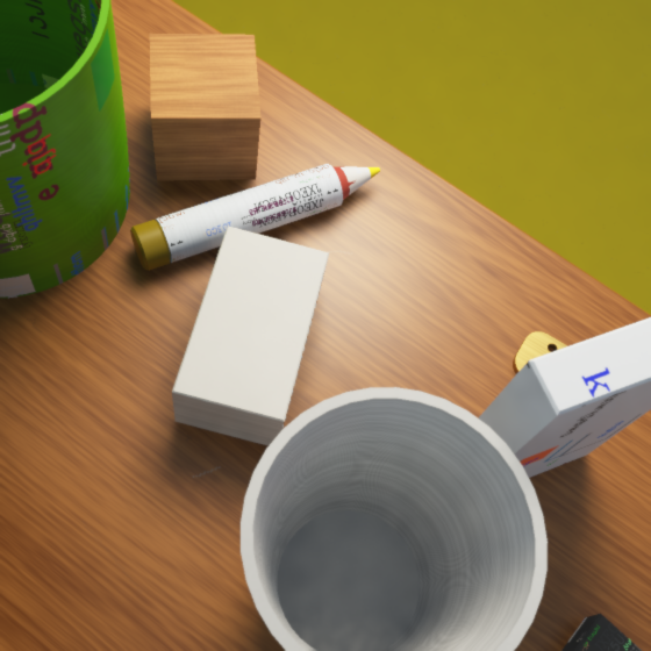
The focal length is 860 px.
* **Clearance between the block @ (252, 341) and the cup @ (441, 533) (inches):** 0.8
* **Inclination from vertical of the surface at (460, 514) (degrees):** 8
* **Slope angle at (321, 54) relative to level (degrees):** 0
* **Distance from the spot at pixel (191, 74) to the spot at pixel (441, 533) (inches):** 7.3
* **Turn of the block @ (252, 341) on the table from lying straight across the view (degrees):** 77
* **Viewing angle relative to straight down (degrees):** 26
